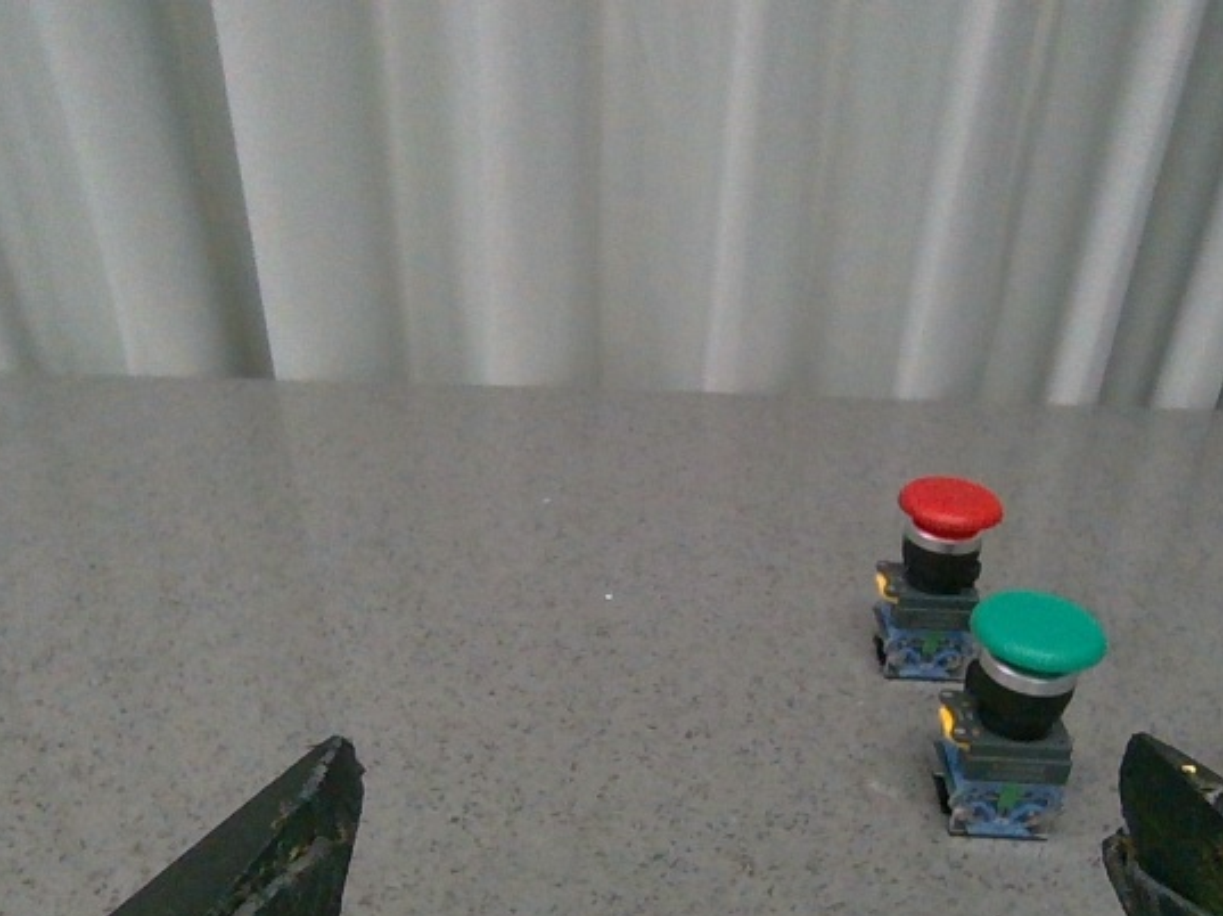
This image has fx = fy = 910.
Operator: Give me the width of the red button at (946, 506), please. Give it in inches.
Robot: roughly 1.4 in
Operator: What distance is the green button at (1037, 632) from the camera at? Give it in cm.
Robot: roughly 26.3 cm
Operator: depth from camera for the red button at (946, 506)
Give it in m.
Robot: roughly 0.335 m
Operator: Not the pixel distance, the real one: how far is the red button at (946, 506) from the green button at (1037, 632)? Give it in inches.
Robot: roughly 3.3 in
